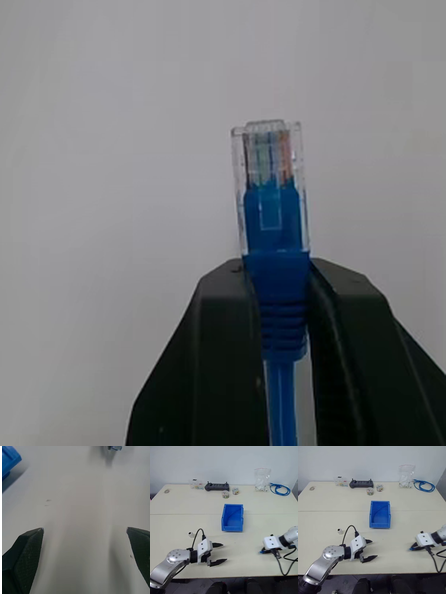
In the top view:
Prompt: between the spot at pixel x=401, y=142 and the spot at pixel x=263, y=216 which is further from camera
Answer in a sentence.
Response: Of the spot at pixel x=401, y=142 and the spot at pixel x=263, y=216, the one sitting further away is the spot at pixel x=401, y=142.

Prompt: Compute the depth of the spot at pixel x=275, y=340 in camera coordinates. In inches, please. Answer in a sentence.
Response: The camera is separated from the spot at pixel x=275, y=340 by 3.6 in.

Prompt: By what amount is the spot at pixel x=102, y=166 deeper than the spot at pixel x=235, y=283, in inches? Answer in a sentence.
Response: Along the optical axis, the spot at pixel x=102, y=166 lies beyond the spot at pixel x=235, y=283 by 2.0 in.

